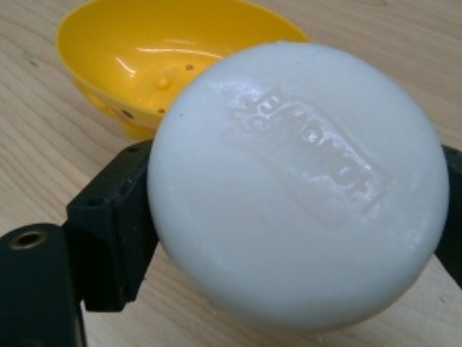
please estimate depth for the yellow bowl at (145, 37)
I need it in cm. Looks like 19 centimeters.
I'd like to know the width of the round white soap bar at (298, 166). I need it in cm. Close to 6 centimeters.
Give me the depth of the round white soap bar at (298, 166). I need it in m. The round white soap bar at (298, 166) sits about 0.07 meters away.
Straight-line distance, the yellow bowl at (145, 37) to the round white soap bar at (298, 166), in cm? Close to 15 centimeters.
